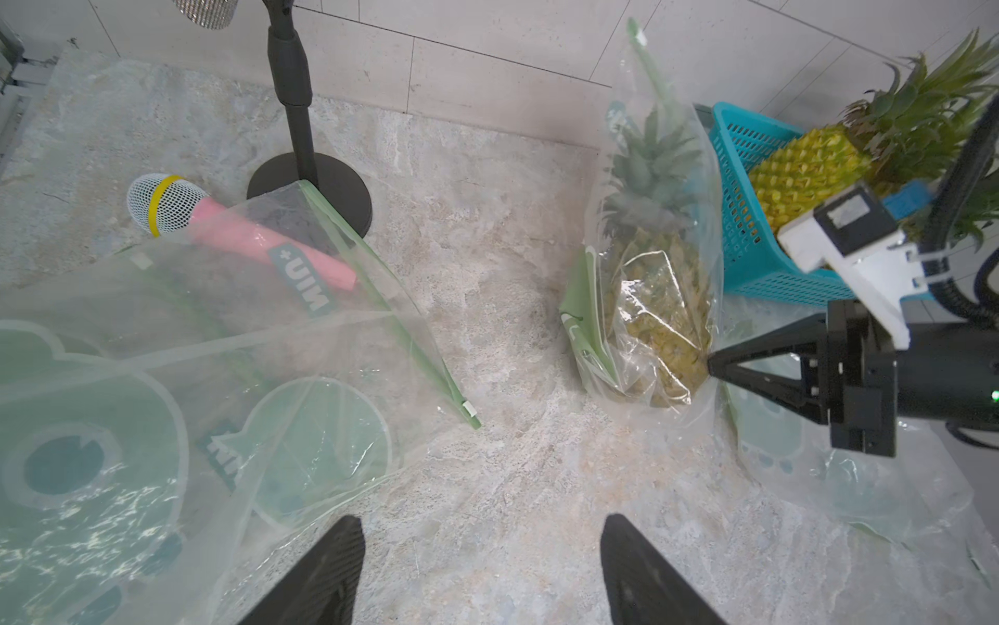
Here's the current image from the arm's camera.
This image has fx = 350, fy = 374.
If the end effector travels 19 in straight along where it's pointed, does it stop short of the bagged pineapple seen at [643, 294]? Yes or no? no
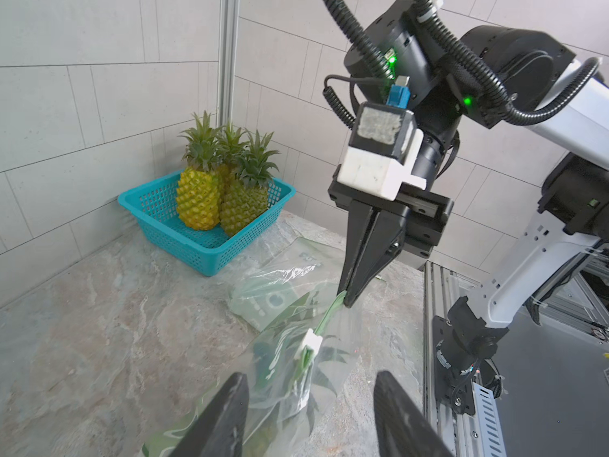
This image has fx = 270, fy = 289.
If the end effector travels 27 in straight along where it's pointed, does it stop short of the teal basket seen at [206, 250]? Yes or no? no
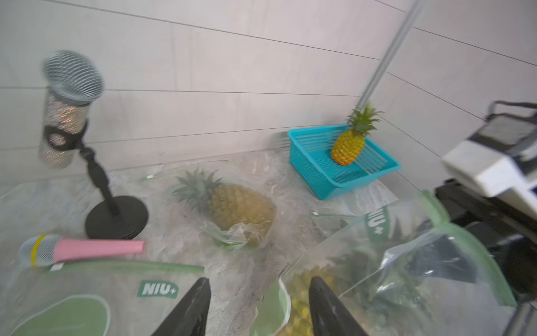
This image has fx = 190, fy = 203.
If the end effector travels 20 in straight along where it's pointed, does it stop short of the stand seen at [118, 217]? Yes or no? no
